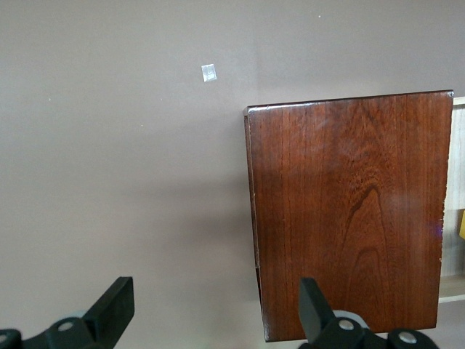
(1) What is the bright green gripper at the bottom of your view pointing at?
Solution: The gripper at the bottom of my view is black, not bright green, and its fingers point up toward the grey surface and the brown panel.
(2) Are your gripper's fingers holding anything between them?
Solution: No, nothing.
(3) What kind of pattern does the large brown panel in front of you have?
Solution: Wood grain.
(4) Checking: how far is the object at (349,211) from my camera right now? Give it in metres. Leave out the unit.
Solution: 0.374
